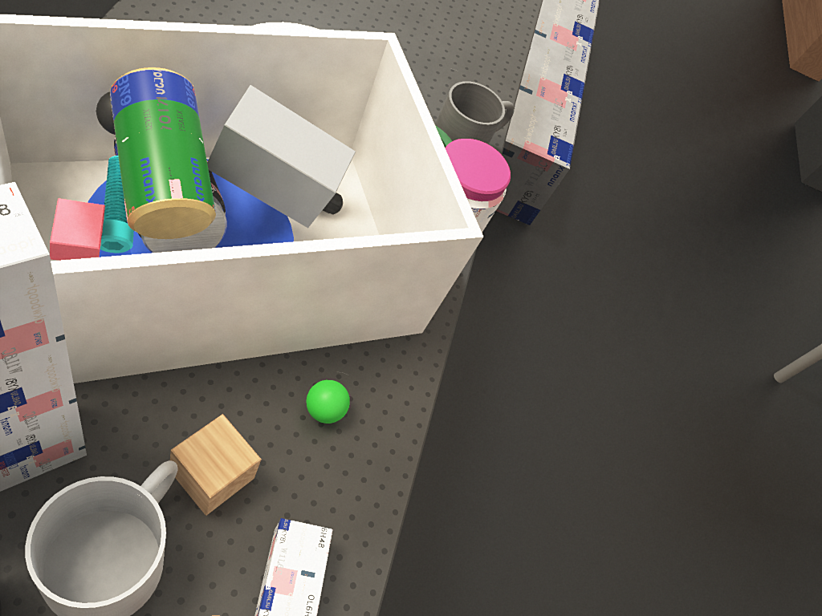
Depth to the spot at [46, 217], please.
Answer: Around 68.7 cm
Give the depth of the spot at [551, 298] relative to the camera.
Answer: Around 168.4 cm
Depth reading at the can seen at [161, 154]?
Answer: Around 53.5 cm
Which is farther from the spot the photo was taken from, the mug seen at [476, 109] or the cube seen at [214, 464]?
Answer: The mug
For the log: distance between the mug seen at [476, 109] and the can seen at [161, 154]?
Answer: Around 48.2 cm
